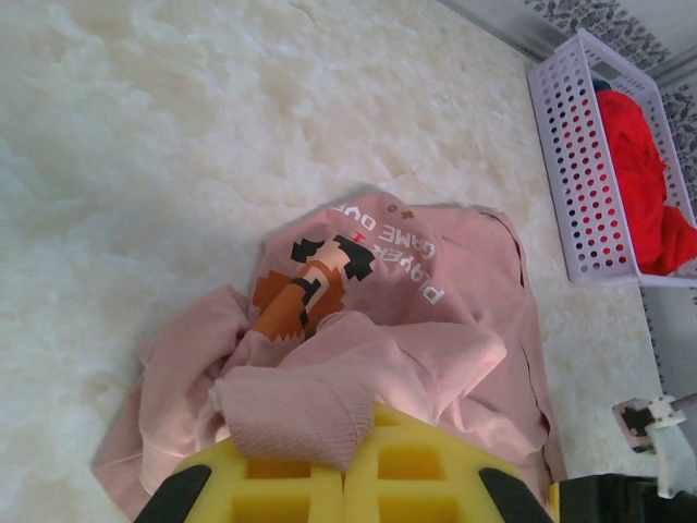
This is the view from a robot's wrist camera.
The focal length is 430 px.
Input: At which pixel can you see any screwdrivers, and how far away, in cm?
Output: not in frame
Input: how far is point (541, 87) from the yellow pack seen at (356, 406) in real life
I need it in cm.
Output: not visible
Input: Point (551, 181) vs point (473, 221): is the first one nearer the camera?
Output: no
